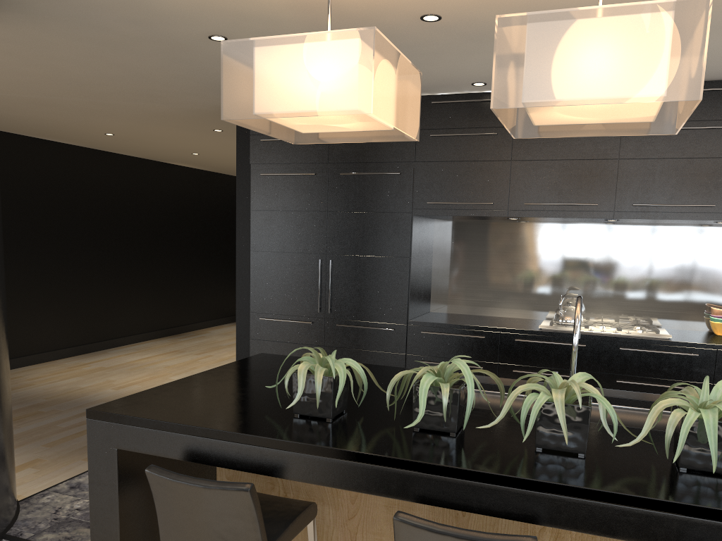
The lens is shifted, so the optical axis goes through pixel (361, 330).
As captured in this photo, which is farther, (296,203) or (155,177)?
(155,177)

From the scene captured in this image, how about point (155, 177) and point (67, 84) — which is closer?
point (67, 84)

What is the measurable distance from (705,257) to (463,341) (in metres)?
1.94

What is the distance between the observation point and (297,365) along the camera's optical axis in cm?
204

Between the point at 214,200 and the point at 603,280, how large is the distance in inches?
305

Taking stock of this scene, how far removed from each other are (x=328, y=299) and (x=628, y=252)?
7.92 feet

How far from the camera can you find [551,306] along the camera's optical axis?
516 centimetres

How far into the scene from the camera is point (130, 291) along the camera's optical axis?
915cm

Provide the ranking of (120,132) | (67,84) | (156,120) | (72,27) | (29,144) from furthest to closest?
(29,144), (120,132), (156,120), (67,84), (72,27)

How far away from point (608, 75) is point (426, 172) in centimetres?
306

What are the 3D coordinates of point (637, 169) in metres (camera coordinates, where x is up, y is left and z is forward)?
(1.08, -1.86, 4.19)

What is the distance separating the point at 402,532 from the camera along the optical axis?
63.6 inches

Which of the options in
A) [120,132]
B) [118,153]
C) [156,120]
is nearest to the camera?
[156,120]

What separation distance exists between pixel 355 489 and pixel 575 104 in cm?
123

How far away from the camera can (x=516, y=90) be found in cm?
176

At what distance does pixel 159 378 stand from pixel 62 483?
363cm

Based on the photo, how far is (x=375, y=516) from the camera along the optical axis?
2.40 m

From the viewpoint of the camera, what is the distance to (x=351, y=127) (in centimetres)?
234

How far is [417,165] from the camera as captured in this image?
15.5 ft

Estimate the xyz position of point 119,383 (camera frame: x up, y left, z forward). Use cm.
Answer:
(-59, 265, 684)

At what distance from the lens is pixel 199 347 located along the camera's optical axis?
9.14 m

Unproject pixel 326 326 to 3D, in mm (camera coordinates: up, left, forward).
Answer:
(30, 289, 5148)
